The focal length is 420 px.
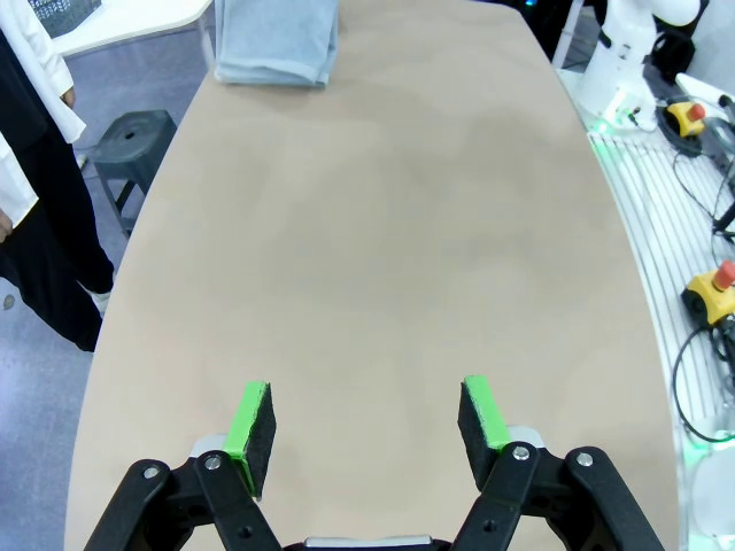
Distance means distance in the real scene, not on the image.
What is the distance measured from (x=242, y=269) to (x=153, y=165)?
3.517 ft

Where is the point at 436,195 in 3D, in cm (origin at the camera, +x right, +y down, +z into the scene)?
(8.1, -10.0, 46.6)

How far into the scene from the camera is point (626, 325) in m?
0.387

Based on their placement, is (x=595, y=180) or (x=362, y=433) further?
(x=595, y=180)

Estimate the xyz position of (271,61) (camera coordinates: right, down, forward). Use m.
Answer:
(-0.138, -0.323, 0.538)

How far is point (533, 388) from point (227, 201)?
0.384 metres

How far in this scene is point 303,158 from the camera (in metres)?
0.494

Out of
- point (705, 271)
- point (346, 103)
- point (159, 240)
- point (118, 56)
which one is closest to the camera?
point (159, 240)

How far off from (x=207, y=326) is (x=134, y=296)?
0.099 meters

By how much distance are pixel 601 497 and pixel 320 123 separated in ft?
1.761

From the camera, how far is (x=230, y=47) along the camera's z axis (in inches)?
20.79

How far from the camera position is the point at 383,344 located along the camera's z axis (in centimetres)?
37.7

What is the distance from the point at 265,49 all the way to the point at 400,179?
0.291m

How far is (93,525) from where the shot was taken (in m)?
0.280

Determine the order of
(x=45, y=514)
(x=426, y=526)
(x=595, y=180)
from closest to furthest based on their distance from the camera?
(x=426, y=526) < (x=595, y=180) < (x=45, y=514)

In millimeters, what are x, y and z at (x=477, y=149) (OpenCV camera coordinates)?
(143, -172, 507)

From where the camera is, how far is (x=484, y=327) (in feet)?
1.266

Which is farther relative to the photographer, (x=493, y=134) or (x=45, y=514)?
(x=45, y=514)

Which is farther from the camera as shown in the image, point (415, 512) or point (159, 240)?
point (159, 240)

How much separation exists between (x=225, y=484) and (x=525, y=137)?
0.565 m

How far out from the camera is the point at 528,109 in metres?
0.556

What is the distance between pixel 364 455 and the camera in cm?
32.7

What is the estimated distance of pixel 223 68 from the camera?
1.813 feet
